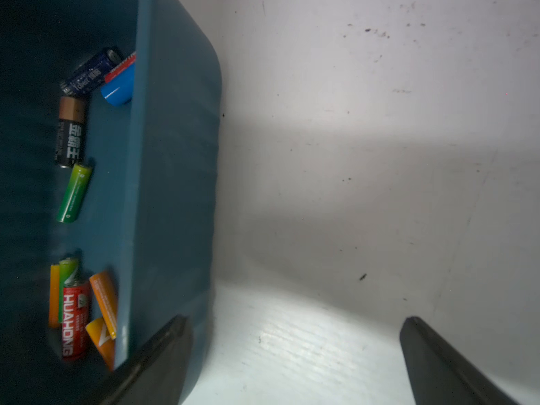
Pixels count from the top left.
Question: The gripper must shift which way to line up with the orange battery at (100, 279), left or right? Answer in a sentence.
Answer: Horizontally, the orange battery at (100, 279) is offset from the gripper to the left.

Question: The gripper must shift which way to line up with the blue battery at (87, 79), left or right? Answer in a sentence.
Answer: Horizontally, the blue battery at (87, 79) is offset from the gripper to the left.

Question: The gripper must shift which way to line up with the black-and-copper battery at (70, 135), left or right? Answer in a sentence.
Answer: Horizontally, the black-and-copper battery at (70, 135) is offset from the gripper to the left.

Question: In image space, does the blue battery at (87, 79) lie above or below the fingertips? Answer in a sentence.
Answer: The blue battery at (87, 79) appears above the fingertips in the image.

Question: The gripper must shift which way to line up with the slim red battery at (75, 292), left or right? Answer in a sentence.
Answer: Horizontally, the slim red battery at (75, 292) is offset from the gripper to the left.

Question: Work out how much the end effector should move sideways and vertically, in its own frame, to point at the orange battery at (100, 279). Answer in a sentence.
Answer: Aligning the claw with the orange battery at (100, 279) in the tool frame takes 13.2 cm left and 3.0 cm down.

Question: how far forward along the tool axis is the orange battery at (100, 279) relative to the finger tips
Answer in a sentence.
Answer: The remaining forward travel before the fingers are even with the orange battery at (100, 279) is 5.5 cm.

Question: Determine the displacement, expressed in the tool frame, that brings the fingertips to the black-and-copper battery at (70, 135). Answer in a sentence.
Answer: Measured from the fingertips in the tool frame, the black-and-copper battery at (70, 135) lies 16.0 cm left, 5.1 cm up and 10.4 cm forward.

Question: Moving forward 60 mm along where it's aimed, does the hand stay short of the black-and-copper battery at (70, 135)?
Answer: yes

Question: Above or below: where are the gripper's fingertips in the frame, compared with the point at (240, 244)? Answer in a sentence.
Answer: The gripper's fingertips appear below the point at (240, 244) in the frame.

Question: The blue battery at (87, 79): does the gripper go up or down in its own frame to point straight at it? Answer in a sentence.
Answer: For pointing at the blue battery at (87, 79), the required vertical shift in the gripper's own frame is up.

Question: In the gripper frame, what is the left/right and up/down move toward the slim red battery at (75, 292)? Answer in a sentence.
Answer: To center the slim red battery at (75, 292) on the tool axis, the gripper moves 15.1 cm left and 3.9 cm down.

